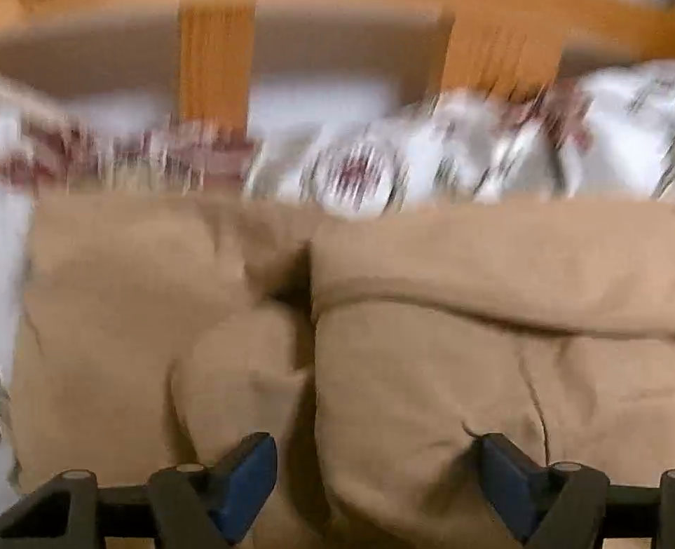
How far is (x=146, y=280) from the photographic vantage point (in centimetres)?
18.7

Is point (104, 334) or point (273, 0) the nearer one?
point (104, 334)

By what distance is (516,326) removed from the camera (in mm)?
172

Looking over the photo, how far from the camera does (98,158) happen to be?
27.6 cm

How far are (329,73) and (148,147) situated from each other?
0.15 metres

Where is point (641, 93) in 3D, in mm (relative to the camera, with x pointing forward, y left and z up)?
(351, -241, 152)

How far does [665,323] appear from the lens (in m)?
0.18

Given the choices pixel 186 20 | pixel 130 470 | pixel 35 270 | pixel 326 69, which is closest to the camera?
pixel 130 470

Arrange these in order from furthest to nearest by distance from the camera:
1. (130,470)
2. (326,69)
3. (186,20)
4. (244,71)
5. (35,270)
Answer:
(326,69)
(244,71)
(186,20)
(35,270)
(130,470)

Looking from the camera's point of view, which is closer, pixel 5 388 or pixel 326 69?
pixel 5 388

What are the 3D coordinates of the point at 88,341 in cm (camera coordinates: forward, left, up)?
(17.7, 9.3, -2.3)

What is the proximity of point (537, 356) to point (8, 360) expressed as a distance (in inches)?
8.48

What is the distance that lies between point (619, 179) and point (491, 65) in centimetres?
14.1

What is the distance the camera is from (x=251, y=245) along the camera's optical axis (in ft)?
0.65

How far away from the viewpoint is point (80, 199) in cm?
19.5

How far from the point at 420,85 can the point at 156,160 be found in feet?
0.70

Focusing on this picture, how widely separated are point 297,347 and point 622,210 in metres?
0.18

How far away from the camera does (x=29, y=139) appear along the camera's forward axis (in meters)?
0.25

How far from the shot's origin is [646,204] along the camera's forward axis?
0.24 m

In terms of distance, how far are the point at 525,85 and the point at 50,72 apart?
360 millimetres

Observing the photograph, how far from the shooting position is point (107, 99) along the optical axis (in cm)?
30.8

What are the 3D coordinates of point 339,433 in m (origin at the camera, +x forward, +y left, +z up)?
(0.144, 0.000, -0.045)
